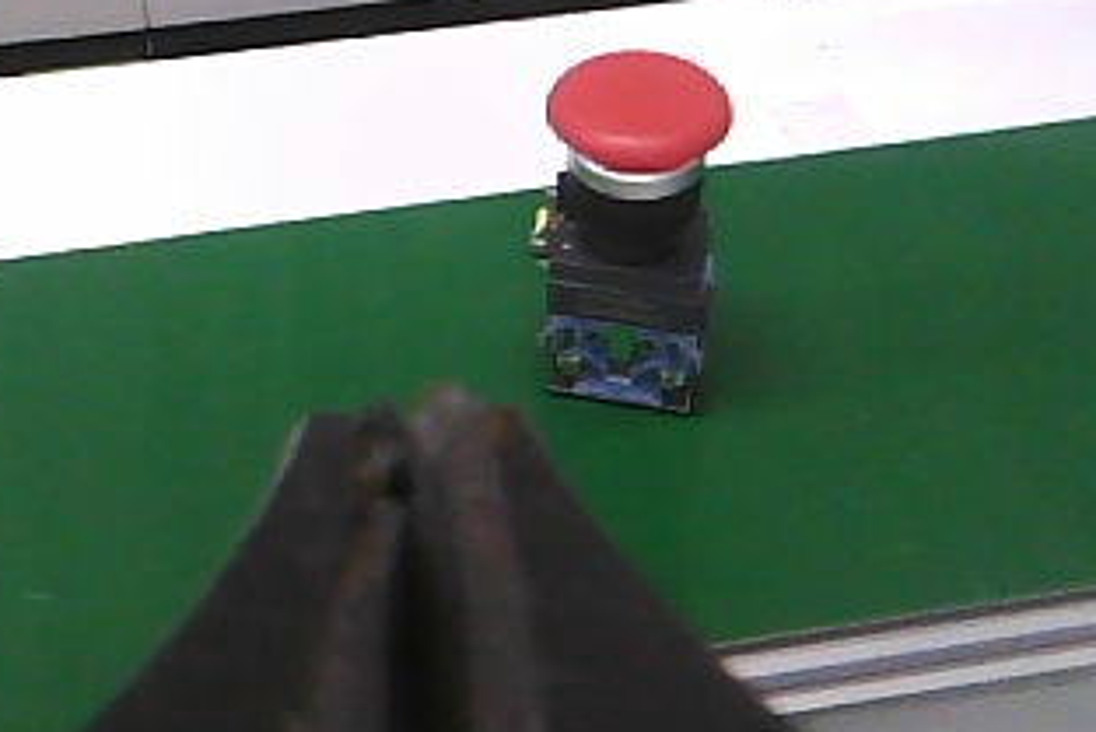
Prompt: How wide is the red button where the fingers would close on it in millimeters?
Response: The breadth of the red button is about 37 mm.

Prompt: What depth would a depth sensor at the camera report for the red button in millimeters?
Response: The photo places the red button at a depth of 353 mm.

